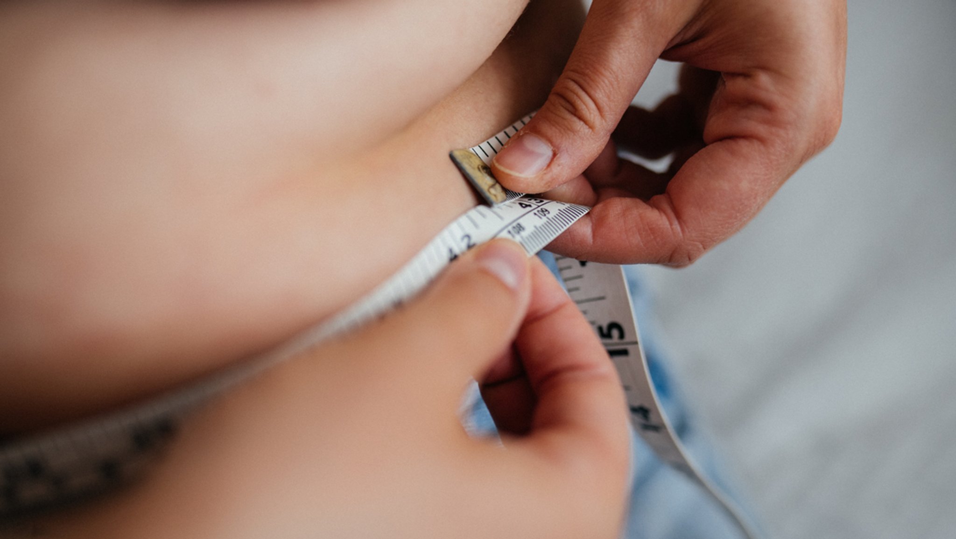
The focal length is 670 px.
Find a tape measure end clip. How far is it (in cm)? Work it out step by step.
Pixel: (479, 176)
Opposite edges: (455, 149), (501, 202)
Span in the image = sqrt((501 - 455)**2 + (202 - 149)**2) = 70 px
Actual span ~ 1.8 cm
Depth = focal length * actual span / span in the image = 670 * 1.8 / 70 = 17.2 cm
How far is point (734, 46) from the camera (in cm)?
19.3
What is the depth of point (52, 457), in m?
0.13
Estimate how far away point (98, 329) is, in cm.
12.9
